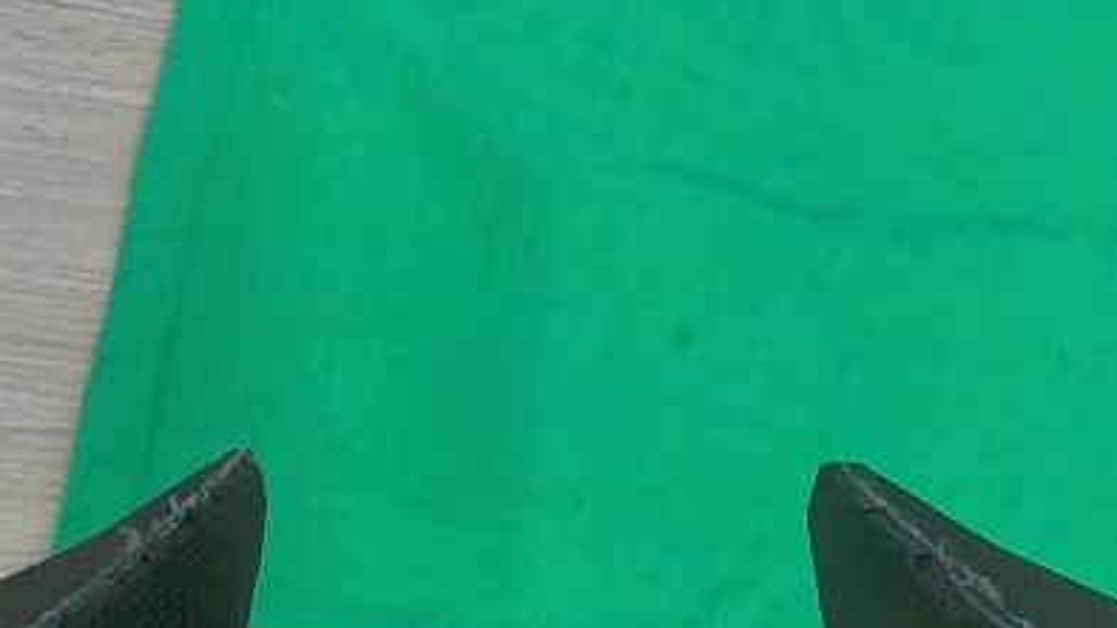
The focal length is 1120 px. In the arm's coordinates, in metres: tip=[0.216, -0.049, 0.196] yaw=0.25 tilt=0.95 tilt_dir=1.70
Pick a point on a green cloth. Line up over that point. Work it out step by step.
Green cloth: at (723, 75)
Spot straight below the gripper: (441, 446)
Offset right in the image ≈ 0.086 m
Offset up in the image ≈ 0.116 m
Image right, in the arm's axes = (cos(yaw), sin(yaw)) = (cos(0.25), sin(0.25)) = (0.969, 0.247)
Image up, in the arm's axes = (-sin(yaw), cos(yaw)) = (-0.247, 0.969)
Move = offset right × image right + offset up × image up = 0.086 × (0.969, 0.247) + 0.116 × (-0.247, 0.969) = (0.055, 0.134) m
New position = tip + move = (0.216, -0.049) + (0.055, 0.134) = (0.271, 0.085) m
Distance to move = √(0.055² + 0.134²) = 0.145 m
Lined up before the move (within 0.02 m)? 0.145 ≥ 0.02, so no
